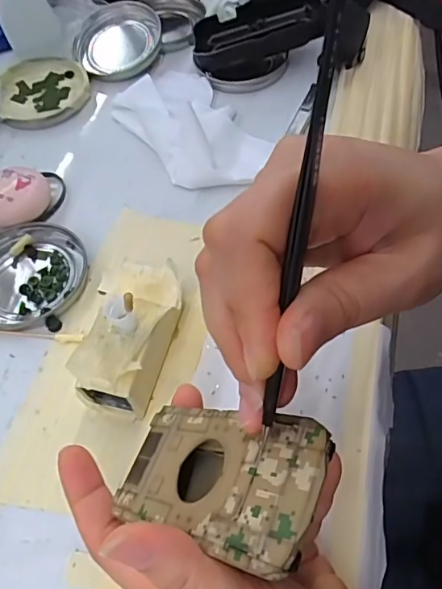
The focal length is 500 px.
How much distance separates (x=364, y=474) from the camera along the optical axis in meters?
0.248

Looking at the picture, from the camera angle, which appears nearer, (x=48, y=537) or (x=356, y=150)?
(x=356, y=150)

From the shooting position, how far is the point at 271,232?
13.1cm

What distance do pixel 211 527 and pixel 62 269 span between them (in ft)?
0.734

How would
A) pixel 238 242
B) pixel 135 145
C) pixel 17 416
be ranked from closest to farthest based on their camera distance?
pixel 238 242 → pixel 17 416 → pixel 135 145

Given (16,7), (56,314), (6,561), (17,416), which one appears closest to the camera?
(6,561)

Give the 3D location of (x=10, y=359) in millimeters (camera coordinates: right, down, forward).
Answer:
(-125, 40, 307)

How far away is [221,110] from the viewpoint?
39.4 cm

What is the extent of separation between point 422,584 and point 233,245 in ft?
1.145

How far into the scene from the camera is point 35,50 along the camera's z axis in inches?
18.46

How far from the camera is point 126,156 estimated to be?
39.1cm

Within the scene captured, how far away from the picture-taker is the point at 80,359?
256mm

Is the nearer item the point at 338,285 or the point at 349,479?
the point at 338,285

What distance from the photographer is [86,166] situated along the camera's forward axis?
39.8 centimetres

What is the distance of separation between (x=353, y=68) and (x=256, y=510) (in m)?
0.353

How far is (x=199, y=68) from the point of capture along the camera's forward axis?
426 millimetres

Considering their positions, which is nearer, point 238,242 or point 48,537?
point 238,242

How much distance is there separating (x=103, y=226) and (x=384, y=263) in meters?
0.251

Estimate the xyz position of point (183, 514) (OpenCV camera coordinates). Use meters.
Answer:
(-0.013, 0.078, 0.174)

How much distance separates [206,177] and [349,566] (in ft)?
0.848

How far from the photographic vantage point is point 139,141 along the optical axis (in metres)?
0.390

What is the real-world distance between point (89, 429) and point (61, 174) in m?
0.210

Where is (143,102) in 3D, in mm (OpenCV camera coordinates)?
(-59, -149, 405)
